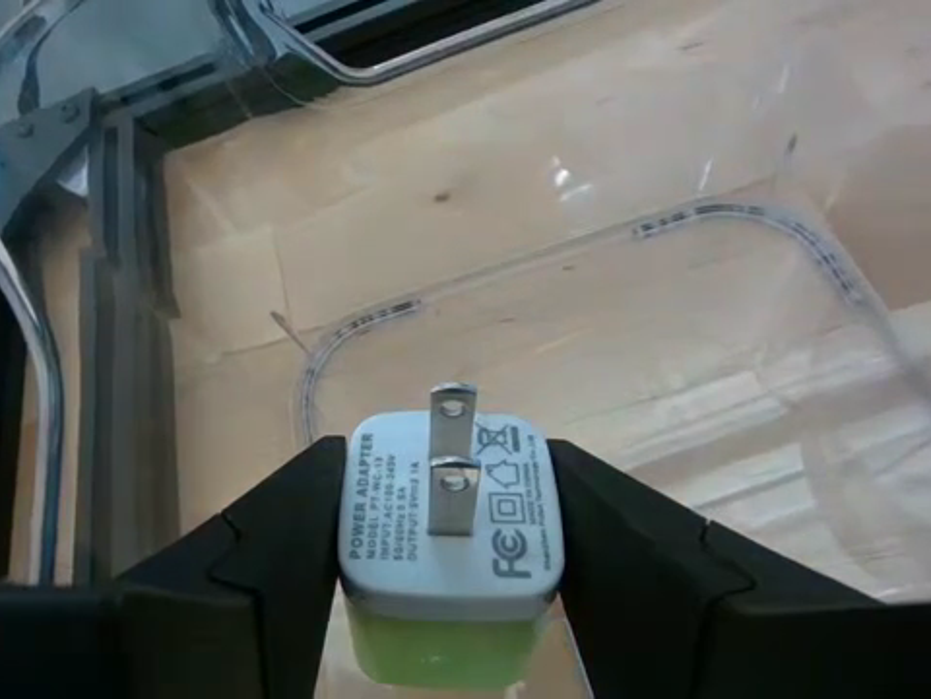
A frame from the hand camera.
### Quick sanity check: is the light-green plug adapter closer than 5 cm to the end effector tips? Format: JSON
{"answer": true}

